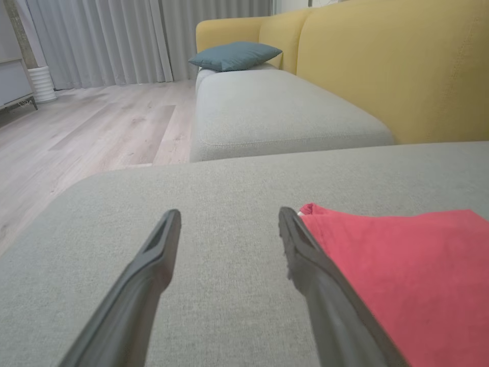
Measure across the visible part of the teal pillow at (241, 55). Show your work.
Real size ≈ 64.4 cm
Opposite edges: (189, 60), (281, 52)
Size in the image = √((281 - 189)² + (60 - 52)²) = 92 px
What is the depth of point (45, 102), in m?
2.782
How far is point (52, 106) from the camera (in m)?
2.592
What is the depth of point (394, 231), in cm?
22.3
